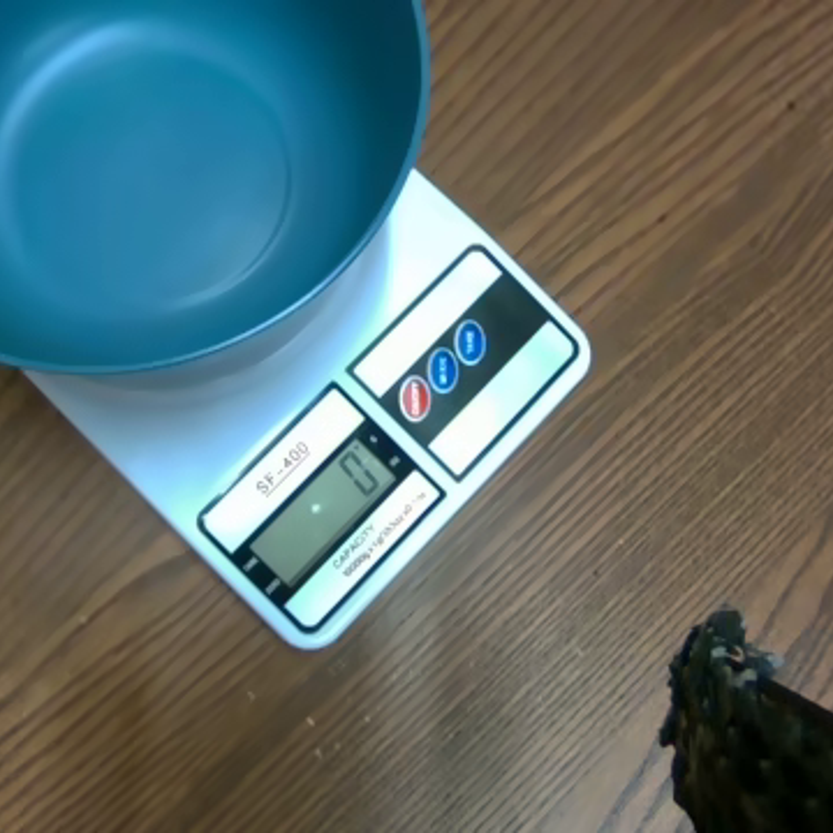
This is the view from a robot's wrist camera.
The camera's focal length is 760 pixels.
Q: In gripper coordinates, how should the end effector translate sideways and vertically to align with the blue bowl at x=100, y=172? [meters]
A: The alignment correction needed for the blue bowl at x=100, y=172 in gripper coordinates is 0.075 m to the left and 0.035 m up.
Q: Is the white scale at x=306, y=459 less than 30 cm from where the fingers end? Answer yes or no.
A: Yes.
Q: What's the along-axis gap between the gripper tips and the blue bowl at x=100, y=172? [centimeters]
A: That'd be 19.6 cm.
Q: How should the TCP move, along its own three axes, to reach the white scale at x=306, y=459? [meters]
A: The gripper should go 0.005 m to the left, 0.053 m down and 0.154 m forward.
